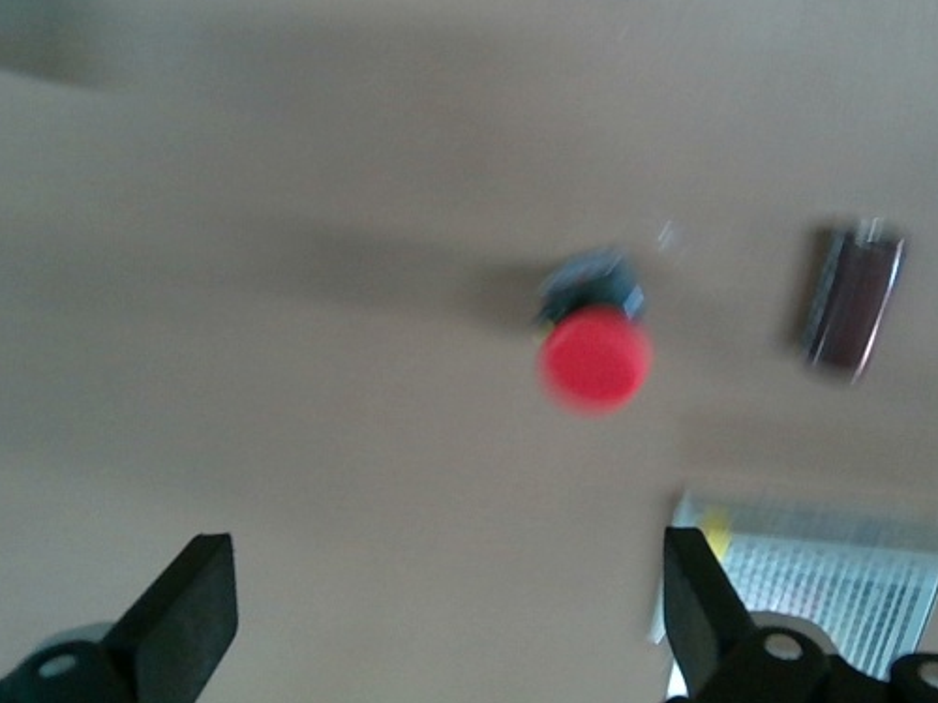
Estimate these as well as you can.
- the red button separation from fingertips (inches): 5
